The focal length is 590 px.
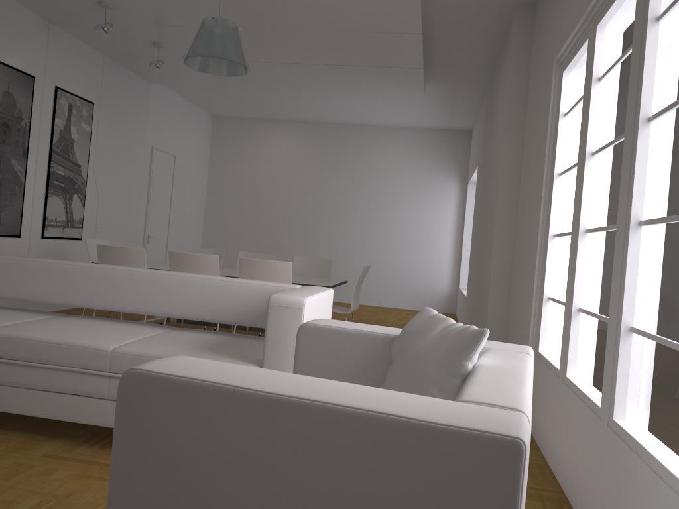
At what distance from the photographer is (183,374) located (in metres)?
1.13

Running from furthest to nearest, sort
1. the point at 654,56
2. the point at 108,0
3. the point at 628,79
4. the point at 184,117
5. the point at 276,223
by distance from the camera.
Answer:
the point at 276,223 → the point at 184,117 → the point at 108,0 → the point at 628,79 → the point at 654,56

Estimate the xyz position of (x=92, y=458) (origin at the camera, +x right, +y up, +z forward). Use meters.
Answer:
(-1.17, -1.02, 2.78)

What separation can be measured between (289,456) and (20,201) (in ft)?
21.0

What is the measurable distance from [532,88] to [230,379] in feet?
15.4

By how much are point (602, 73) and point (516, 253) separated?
2359 mm

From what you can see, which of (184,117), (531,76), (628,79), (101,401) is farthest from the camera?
(184,117)

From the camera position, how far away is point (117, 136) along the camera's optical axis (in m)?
8.22

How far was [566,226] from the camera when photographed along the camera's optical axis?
3.57 m

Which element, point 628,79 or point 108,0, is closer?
point 628,79

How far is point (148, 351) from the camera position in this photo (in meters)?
2.84

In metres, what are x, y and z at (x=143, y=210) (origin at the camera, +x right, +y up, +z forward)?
(-3.16, 0.51, 9.47)

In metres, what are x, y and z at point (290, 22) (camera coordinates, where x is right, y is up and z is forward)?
(-0.49, 2.24, 5.97)

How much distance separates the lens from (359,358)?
195cm

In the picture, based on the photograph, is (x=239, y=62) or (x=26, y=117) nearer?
(x=239, y=62)

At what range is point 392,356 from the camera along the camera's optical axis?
1845 millimetres

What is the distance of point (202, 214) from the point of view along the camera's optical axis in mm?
11896

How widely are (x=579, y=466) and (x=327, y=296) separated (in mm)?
1499

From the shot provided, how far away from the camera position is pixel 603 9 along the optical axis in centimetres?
298

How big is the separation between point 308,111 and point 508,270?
6338mm

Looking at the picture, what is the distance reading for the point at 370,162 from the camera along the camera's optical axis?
11.5 m

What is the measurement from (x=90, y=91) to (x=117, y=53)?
0.61m

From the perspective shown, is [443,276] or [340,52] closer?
[340,52]
